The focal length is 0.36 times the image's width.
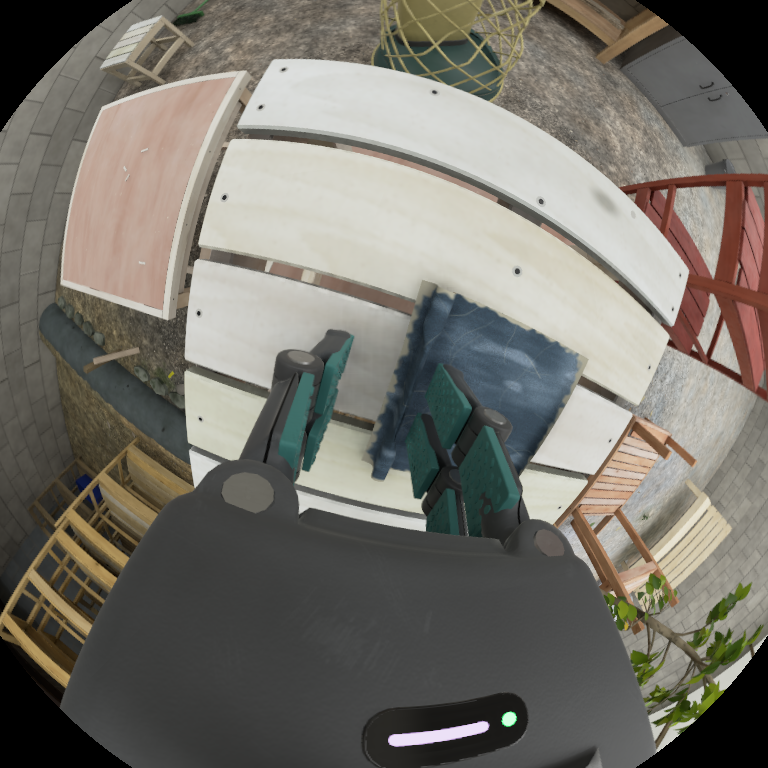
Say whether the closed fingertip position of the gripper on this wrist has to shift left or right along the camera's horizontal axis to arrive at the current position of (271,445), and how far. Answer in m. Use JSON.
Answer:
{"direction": "left", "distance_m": 0.021}

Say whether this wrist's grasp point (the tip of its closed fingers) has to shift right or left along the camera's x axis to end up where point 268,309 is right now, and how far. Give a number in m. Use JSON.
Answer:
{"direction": "left", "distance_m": 0.062}

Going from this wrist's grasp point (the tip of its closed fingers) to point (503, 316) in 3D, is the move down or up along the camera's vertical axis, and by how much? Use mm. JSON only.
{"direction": "up", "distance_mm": 49}

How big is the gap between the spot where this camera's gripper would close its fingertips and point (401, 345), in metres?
0.039

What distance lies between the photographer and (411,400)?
16.0cm

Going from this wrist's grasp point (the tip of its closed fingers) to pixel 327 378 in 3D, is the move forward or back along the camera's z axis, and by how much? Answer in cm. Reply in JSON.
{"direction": "back", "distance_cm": 3.7}

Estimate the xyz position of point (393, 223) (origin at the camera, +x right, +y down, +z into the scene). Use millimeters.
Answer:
(5, -80, 122)

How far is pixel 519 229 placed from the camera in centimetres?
12.1

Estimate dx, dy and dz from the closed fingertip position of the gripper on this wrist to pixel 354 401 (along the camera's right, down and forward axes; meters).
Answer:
(-0.016, -0.001, 0.033)

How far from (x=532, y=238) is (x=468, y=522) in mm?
143

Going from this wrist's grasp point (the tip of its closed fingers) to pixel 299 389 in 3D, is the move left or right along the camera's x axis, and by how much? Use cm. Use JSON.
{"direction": "left", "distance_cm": 2.1}

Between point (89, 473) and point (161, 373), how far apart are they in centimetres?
209.2

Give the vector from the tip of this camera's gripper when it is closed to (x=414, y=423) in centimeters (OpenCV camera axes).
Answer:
(1.8, 1.0, 2.0)

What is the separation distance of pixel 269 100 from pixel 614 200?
0.717ft

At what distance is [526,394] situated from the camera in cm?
15.9

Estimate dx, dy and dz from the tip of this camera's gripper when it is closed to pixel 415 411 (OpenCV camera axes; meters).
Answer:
(0.020, 0.005, 0.035)

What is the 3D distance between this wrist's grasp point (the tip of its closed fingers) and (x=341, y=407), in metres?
0.043

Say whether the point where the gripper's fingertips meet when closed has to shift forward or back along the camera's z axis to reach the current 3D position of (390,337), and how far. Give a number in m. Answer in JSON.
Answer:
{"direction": "forward", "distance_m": 0.018}

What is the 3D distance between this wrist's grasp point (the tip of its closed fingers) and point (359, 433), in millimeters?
49

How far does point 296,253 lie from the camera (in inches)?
5.03
